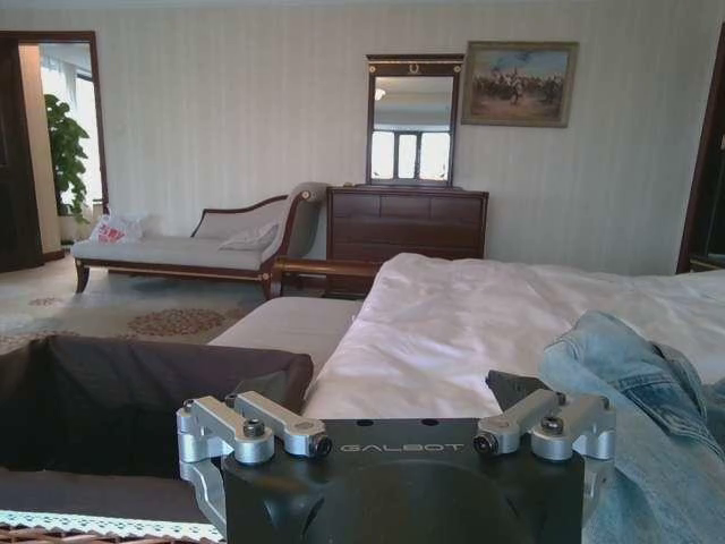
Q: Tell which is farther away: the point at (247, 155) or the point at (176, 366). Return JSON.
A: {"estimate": "point at (247, 155)"}
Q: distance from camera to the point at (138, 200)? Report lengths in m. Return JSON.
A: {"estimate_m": 3.91}
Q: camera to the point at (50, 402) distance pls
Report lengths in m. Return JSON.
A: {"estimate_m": 0.69}
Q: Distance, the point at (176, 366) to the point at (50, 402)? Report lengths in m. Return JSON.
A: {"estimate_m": 0.20}
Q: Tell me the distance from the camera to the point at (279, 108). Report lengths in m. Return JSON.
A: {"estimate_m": 3.64}
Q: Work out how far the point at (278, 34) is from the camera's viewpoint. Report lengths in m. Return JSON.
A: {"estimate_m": 3.53}
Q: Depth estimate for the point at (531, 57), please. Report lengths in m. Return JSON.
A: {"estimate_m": 3.36}
